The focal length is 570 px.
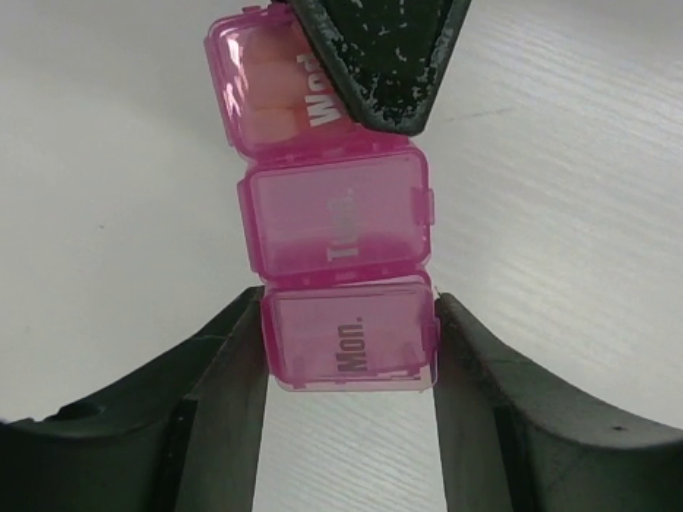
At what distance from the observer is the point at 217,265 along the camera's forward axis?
23.9 cm

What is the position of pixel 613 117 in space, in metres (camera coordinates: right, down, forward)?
(0.100, -0.051, 0.207)

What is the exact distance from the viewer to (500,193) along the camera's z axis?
0.22 metres

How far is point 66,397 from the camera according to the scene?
259 mm

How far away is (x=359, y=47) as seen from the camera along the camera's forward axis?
9.7cm

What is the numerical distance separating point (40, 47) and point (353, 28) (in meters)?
0.20

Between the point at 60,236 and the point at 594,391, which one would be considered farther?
the point at 60,236

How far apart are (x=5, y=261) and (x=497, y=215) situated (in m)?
0.21

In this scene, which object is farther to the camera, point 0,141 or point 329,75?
point 0,141

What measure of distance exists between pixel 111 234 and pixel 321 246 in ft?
0.50

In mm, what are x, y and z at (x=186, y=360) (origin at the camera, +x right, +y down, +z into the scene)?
(-26, 18, 98)

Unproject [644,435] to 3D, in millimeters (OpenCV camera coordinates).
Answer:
(34, 20, 64)

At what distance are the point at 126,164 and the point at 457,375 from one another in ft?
0.60

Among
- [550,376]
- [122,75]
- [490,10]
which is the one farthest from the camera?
[122,75]

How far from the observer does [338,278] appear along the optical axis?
12.9 centimetres

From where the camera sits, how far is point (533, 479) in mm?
65

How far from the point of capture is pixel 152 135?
23.7 centimetres

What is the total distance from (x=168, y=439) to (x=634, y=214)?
0.20m

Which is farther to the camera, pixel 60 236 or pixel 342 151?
pixel 60 236

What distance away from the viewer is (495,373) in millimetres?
93

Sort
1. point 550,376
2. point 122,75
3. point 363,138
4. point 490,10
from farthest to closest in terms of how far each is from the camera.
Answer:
1. point 122,75
2. point 490,10
3. point 363,138
4. point 550,376

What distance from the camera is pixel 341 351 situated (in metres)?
0.13

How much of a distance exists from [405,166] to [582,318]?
131mm
